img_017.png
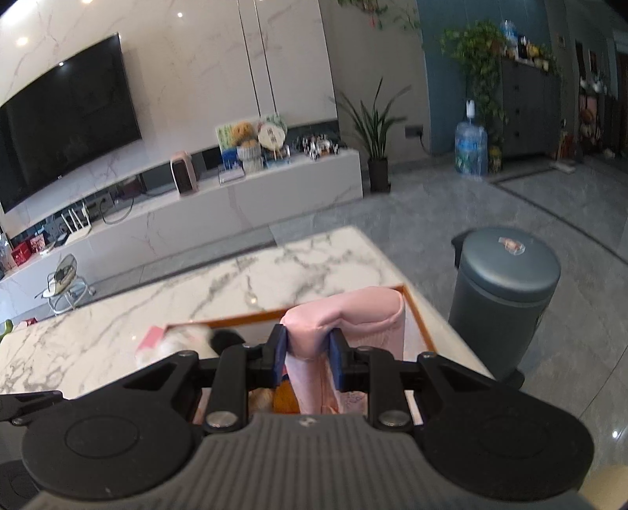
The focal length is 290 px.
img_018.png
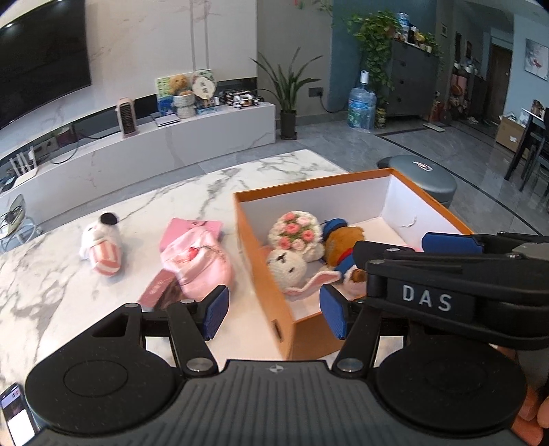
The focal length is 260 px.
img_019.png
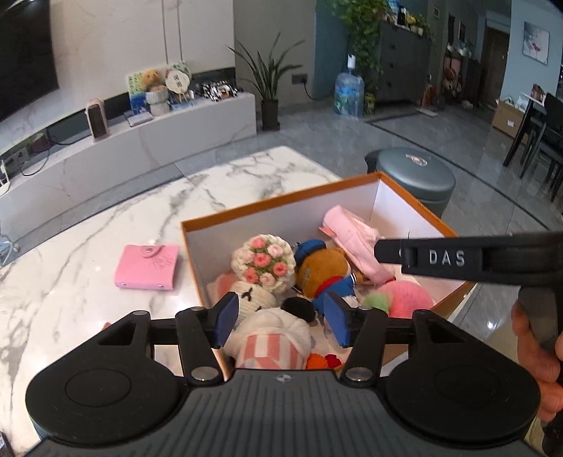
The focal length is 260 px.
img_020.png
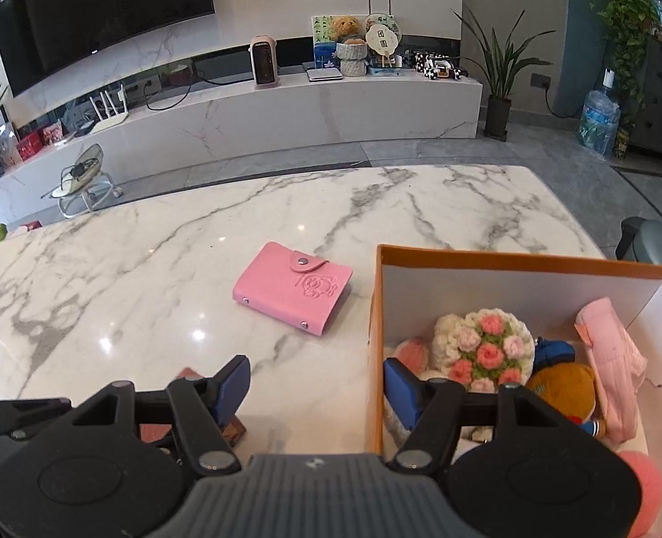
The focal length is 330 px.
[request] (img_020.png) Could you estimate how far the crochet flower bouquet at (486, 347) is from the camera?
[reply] 198 millimeters.
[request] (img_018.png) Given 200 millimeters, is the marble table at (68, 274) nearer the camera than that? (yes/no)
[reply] No.
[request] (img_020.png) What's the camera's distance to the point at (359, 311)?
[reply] 330 millimeters.
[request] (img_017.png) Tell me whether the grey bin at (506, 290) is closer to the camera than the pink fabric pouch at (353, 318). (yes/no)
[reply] No.
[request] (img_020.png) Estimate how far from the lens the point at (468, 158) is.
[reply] 1419 millimeters.
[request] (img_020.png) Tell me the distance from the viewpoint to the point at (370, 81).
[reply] 1315 millimeters.
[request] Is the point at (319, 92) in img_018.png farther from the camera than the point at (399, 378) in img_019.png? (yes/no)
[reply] Yes.
